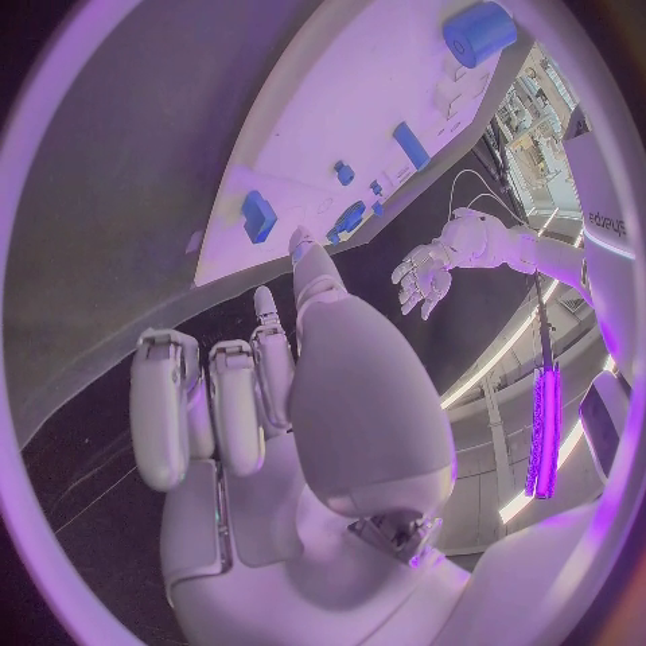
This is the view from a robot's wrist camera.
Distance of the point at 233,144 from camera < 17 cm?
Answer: Yes.
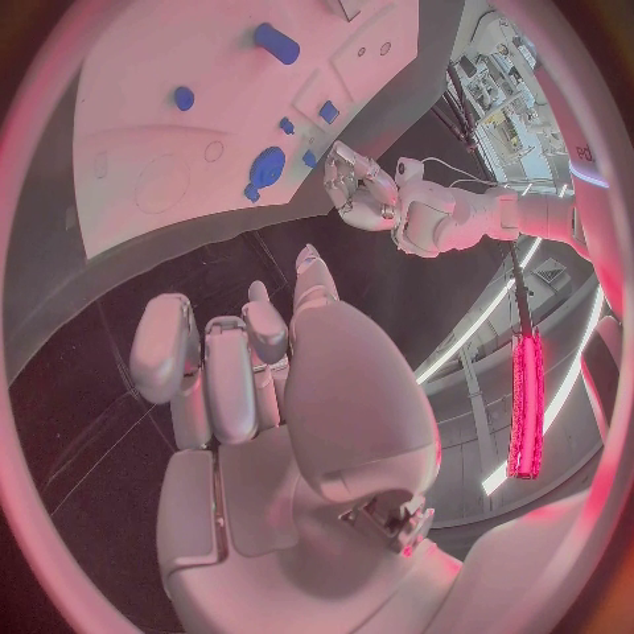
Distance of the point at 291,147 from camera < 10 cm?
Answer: No.
